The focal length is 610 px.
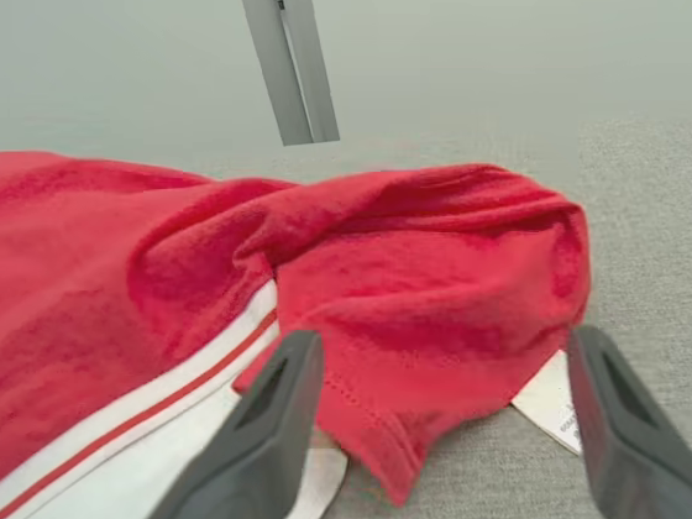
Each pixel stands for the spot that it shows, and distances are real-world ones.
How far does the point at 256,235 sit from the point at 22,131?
73.5 cm

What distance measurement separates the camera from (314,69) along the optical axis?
74.5cm

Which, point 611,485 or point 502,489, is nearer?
point 611,485

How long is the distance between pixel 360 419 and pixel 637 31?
2.172 ft

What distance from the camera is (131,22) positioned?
74.9 cm

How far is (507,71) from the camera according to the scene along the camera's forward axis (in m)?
0.715

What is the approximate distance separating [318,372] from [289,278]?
0.121 meters

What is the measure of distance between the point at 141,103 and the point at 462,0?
0.409 m

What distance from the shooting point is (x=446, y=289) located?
20.1cm

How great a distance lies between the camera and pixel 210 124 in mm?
806

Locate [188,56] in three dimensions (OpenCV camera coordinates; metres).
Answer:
(-0.183, -0.238, 0.763)

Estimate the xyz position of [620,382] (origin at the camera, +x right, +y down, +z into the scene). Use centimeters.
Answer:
(4.1, 1.9, 8.7)

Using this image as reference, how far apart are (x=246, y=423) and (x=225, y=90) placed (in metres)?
0.739

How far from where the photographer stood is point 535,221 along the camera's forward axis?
0.217 m

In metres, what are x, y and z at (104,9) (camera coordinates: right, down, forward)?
(-0.271, -0.283, 0.744)

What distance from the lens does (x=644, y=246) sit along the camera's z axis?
0.883 ft

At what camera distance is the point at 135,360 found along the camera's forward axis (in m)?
0.232

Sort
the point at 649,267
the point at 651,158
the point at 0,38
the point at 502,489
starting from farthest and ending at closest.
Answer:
the point at 0,38, the point at 651,158, the point at 649,267, the point at 502,489

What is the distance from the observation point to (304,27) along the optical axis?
2.365ft

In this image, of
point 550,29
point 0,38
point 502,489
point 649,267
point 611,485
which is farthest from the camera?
point 0,38

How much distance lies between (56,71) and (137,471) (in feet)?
2.330

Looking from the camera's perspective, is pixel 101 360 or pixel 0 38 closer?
pixel 101 360

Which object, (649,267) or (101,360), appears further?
(649,267)
